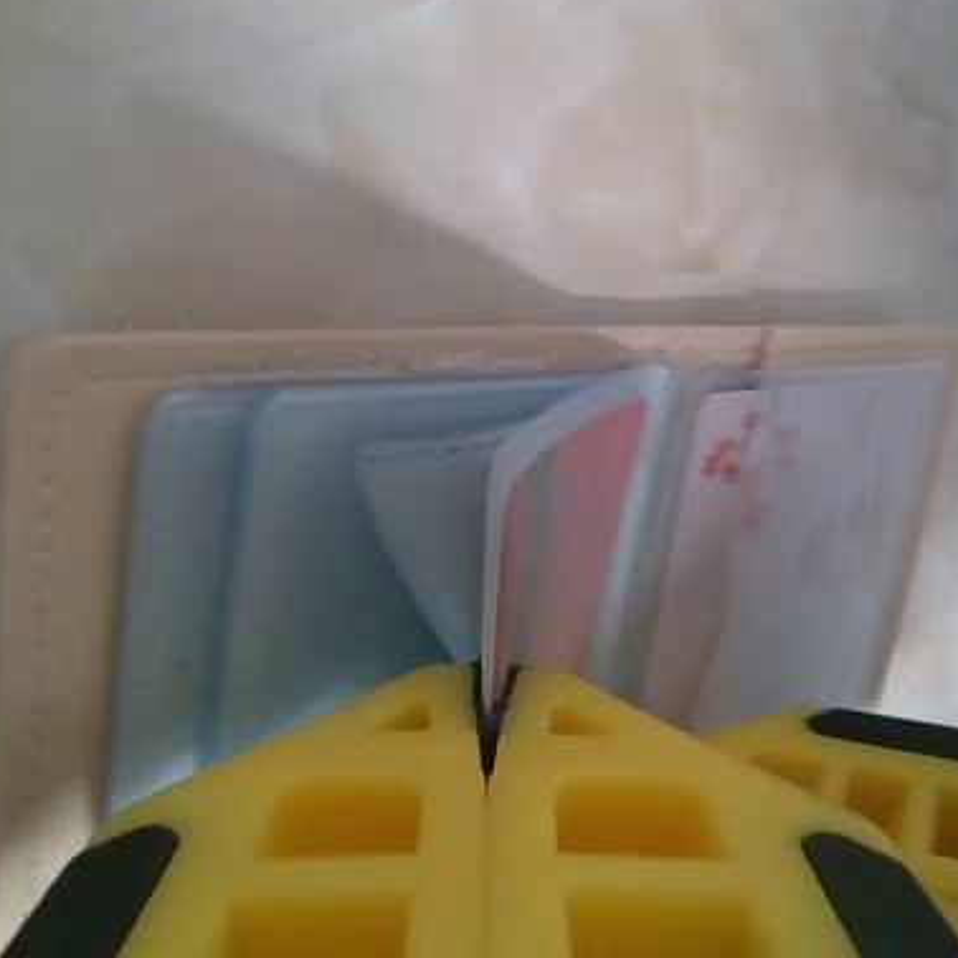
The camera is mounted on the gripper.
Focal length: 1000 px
**Looking at this photo, what's the depth of the beige cover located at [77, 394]?**
Roughly 8.7 centimeters.

**Does the beige cover appear on the right-hand side relative to the gripper? (Y/N)**
N.

**Vertical misalignment, gripper frame, to the beige cover: how much and which way?**
3.1 centimeters up.

